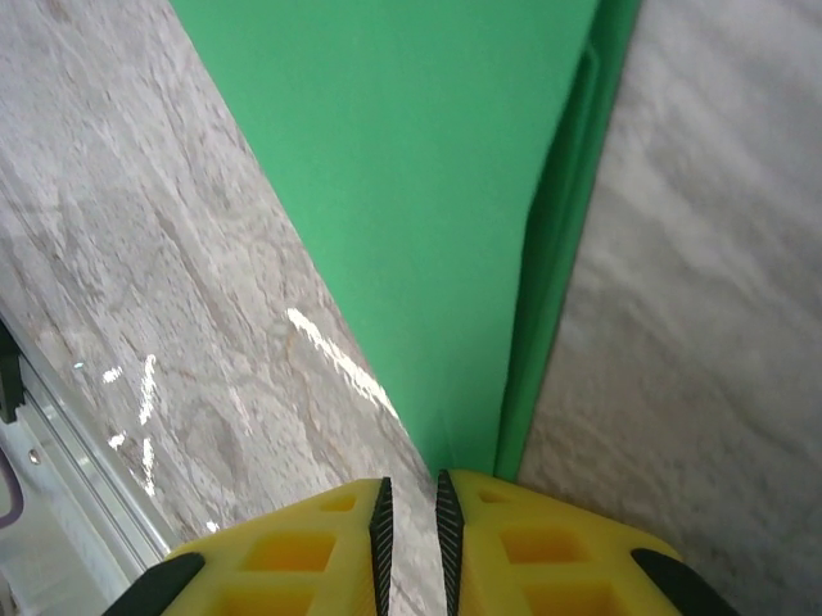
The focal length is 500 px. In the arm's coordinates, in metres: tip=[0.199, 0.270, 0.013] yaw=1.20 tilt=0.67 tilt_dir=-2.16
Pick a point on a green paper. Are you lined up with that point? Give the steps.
Green paper: at (406, 127)
Going straight down, the gripper lands at: (434, 484)
Gap right in the picture ≈ -0.003 m
Gap up in the picture ≈ 0.065 m
Picture right, in the arm's axes = (cos(yaw), sin(yaw)) = (cos(1.20), sin(1.20)) = (0.362, 0.932)
Picture up, in the arm's axes = (-sin(yaw), cos(yaw)) = (-0.932, 0.362)
Move = gap right · picture right + gap up · picture up = -0.003 · (0.362, 0.932) + 0.065 · (-0.932, 0.362) = (-0.062, 0.021) m
Goal = tip + move = (0.199, 0.270) + (-0.062, 0.021) = (0.137, 0.291) m
Length of the move = √((-0.062)² + 0.021²) = 0.065 m
Lined up (within 0.02 m)? 0.065 ≥ 0.02, so no
